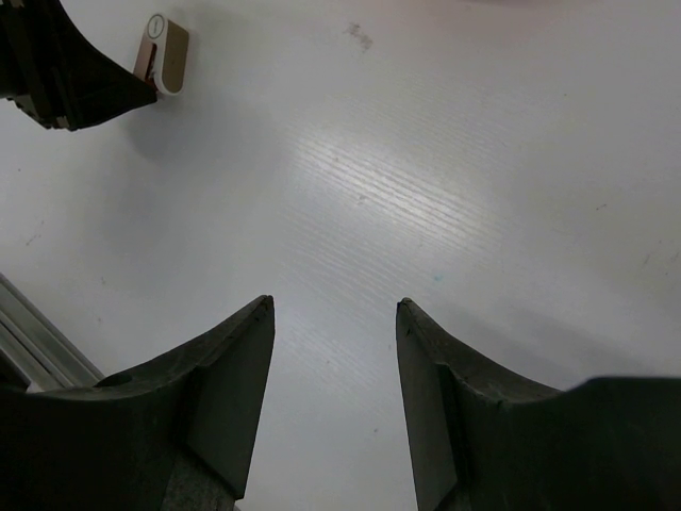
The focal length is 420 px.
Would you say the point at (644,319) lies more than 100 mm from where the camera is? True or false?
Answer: True.
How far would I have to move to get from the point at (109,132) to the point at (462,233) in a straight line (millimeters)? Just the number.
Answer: 362
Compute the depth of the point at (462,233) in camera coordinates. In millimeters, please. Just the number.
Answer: 278
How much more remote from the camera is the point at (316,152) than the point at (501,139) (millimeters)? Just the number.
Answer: 54
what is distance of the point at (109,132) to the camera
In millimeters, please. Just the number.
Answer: 416
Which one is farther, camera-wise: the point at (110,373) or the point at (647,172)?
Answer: point at (110,373)
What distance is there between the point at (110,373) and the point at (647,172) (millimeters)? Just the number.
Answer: 477
